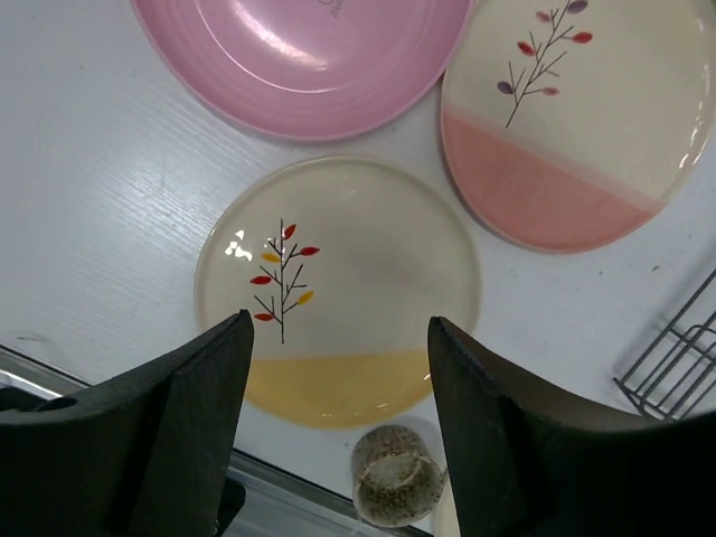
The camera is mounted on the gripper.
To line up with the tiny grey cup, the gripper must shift right.
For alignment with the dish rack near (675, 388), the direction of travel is right.
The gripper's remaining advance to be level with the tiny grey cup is two centimetres.
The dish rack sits forty centimetres from the camera.
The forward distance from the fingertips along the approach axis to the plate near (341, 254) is thirteen centimetres.
